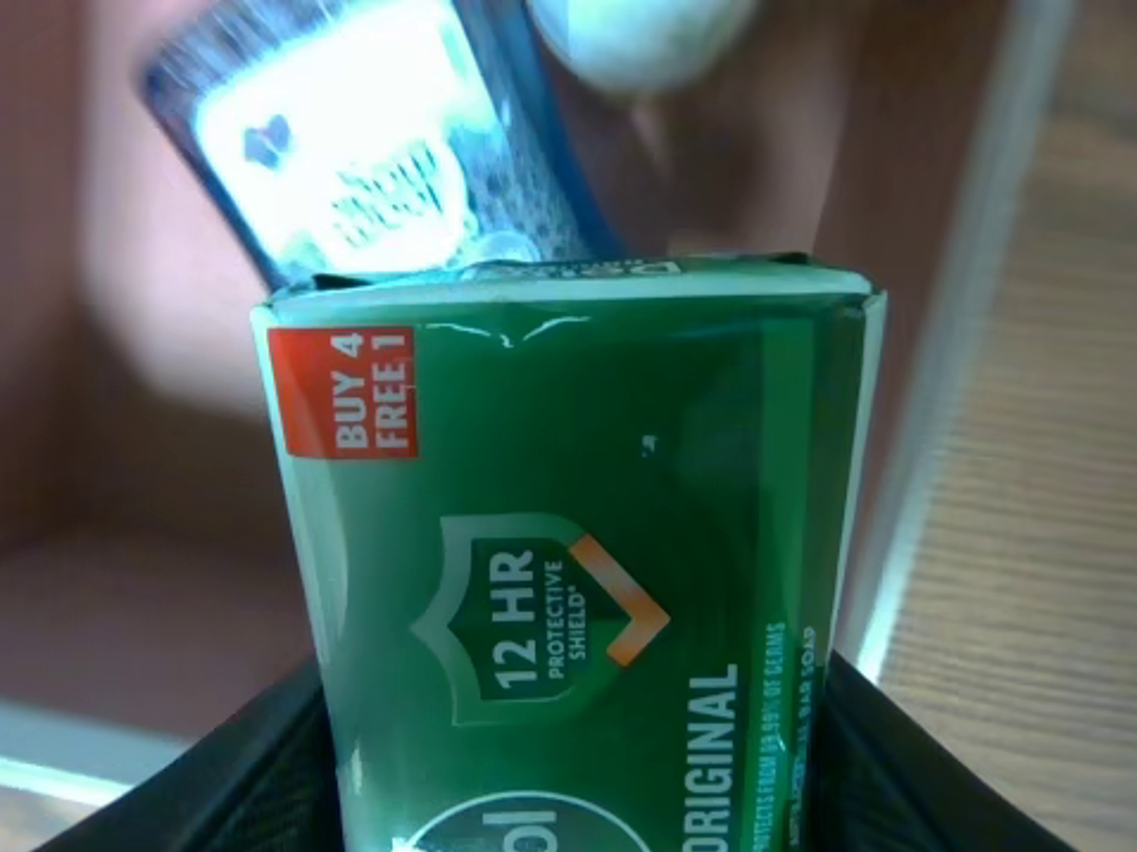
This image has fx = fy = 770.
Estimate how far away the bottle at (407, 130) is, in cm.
15.2
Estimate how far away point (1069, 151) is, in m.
0.184
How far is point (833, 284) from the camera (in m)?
0.062
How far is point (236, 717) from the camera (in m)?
0.070
